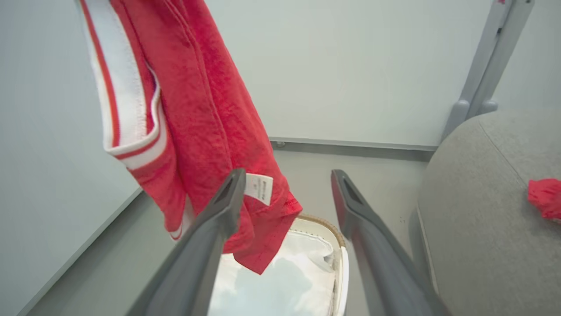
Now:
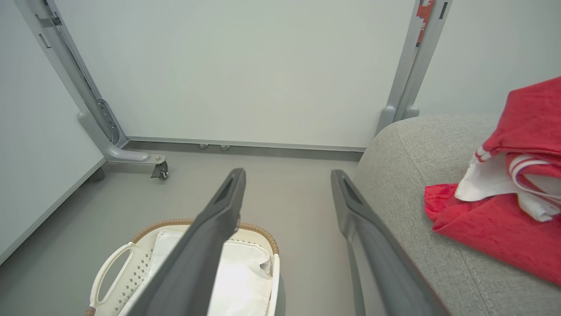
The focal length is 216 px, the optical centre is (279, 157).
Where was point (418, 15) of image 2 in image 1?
[500, 1]
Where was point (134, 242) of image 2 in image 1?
hidden
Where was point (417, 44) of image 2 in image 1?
[498, 30]
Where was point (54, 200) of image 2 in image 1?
[137, 186]
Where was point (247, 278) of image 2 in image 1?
[309, 269]
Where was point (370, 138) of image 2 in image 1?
[437, 135]
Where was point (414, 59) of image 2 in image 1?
[494, 48]
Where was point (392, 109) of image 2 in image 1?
[466, 103]
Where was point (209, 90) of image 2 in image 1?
[269, 88]
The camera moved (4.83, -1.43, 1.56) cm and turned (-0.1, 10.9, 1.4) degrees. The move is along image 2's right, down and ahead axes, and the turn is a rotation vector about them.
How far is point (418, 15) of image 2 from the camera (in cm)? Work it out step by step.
Same point in image 1: (500, 1)
Lens distortion: too large to triangulate
Depth by eye ≈ 49.6 cm
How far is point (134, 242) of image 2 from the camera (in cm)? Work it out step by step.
Same point in image 1: hidden, so can't triangulate
Depth by eye ≈ 41.1 cm
